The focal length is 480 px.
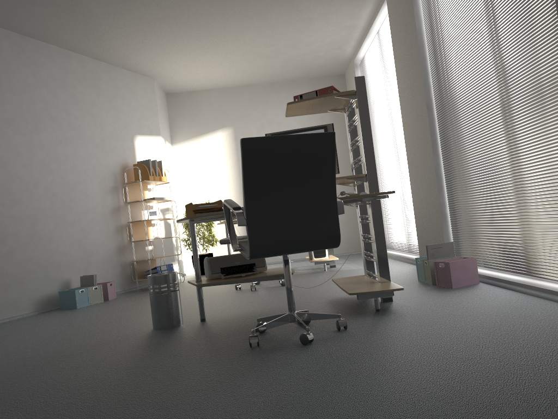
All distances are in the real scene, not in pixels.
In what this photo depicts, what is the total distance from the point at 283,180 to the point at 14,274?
3680mm

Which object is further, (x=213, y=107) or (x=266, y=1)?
(x=213, y=107)

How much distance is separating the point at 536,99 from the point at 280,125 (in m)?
5.47

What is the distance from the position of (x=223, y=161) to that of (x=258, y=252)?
5716 mm

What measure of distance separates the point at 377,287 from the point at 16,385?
6.81ft

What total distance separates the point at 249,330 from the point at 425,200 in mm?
2591

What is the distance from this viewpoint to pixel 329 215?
250cm

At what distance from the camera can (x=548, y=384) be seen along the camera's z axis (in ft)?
5.06

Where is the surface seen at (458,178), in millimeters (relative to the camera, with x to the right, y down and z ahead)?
(1517, -266, 4095)

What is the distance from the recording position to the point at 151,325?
3474 millimetres

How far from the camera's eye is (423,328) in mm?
2449

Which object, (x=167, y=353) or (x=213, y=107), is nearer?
(x=167, y=353)

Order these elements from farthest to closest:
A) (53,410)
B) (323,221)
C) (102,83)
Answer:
(102,83), (323,221), (53,410)

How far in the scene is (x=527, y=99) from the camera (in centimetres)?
291

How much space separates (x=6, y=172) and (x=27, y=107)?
0.78 m

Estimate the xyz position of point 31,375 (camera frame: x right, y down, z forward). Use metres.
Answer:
(-1.26, 0.84, 2.46)

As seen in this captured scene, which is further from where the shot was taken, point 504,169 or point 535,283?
point 504,169

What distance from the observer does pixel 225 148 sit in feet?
26.2

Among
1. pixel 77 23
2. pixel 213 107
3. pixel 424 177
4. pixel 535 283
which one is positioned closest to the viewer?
pixel 535 283

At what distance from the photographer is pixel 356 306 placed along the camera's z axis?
3281mm

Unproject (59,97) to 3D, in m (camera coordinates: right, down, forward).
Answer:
(-2.54, -1.29, 5.59)

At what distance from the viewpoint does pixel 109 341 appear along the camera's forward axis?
310 centimetres

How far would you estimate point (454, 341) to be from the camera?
7.08ft
